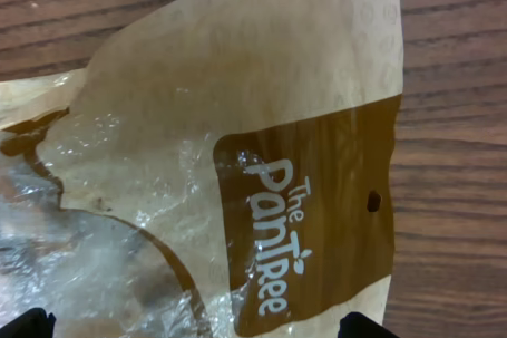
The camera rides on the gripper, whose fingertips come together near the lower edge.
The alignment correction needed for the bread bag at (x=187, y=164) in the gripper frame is 1cm left and 3cm up.
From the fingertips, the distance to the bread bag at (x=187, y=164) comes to 6cm.
